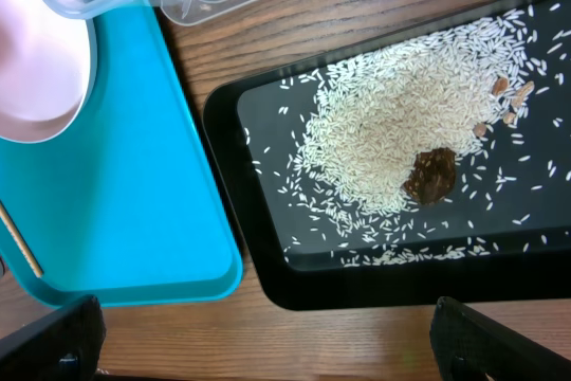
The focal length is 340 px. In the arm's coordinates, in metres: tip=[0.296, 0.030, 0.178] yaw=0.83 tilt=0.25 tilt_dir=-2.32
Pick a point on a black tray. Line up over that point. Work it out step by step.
Black tray: pixel (558, 270)
Spot straight below the gripper: (327, 138)
Gap right in the image ≈ 0.169 m
Gap up in the image ≈ -0.078 m
Image right, in the arm's axes = (cos(yaw), sin(yaw)) = (cos(0.83), sin(0.83)) = (0.675, 0.738)
Image up, in the arm's axes = (-sin(yaw), cos(yaw)) = (-0.738, 0.675)
Move = gap right × image right + gap up × image up = 0.169 × (0.675, 0.738) + (-0.078) × (-0.738, 0.675) = (0.172, 0.072) m
Target = tip + move = (0.296, 0.030) + (0.172, 0.072) = (0.468, 0.102) m
Distance to move = √(0.172² + 0.072²) = 0.186 m
Already lined up (within 0.02 m)? 0.186 ≥ 0.02, so no
